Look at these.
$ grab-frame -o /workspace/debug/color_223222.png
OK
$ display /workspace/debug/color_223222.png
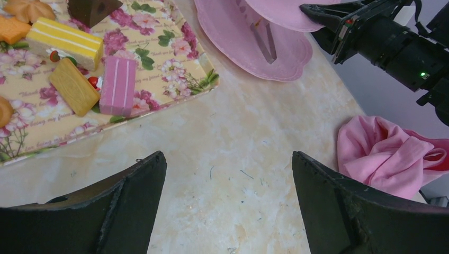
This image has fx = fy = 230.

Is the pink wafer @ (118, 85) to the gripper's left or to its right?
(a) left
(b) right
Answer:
a
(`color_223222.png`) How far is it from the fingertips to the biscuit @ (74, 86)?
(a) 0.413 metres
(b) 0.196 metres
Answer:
b
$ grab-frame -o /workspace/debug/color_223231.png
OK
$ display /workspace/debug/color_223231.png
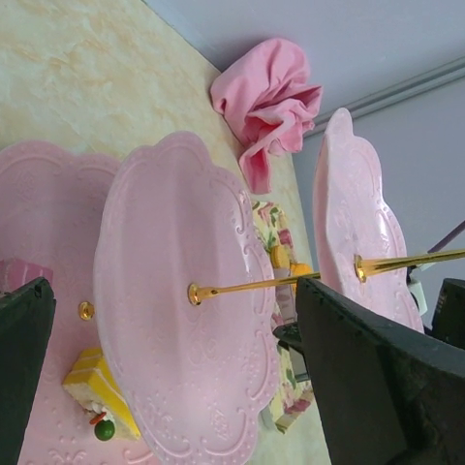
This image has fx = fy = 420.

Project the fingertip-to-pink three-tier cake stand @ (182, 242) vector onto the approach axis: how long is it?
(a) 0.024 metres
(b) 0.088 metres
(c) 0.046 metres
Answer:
b
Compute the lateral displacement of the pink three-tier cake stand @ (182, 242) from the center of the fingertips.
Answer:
0.006 metres to the right
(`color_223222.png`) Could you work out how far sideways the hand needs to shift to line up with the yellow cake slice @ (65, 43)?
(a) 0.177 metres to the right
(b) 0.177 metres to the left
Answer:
b
